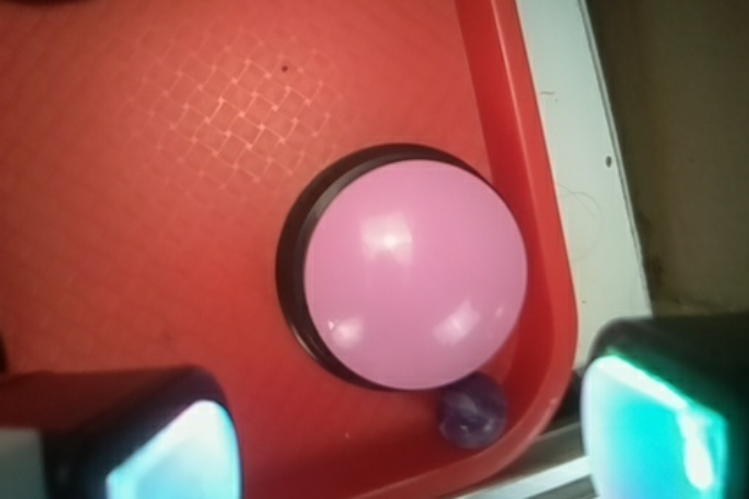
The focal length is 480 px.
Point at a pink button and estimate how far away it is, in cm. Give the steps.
Location: (417, 266)
Edges: (414, 159), (414, 388)
Size in the image = 388 - 159 = 229 px
True size ≈ 7.1 cm
Distance = focal length * true size / size in the image = 480 * 7.1 / 229 = 14.9 cm
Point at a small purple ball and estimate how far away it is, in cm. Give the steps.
Location: (474, 405)
Edges: (440, 411), (506, 411)
Size in the image = 506 - 440 = 66 px
True size ≈ 2.3 cm
Distance = focal length * true size / size in the image = 480 * 2.3 / 66 = 16.7 cm
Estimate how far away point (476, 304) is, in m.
0.149
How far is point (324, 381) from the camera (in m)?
0.173
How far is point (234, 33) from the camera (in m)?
0.164
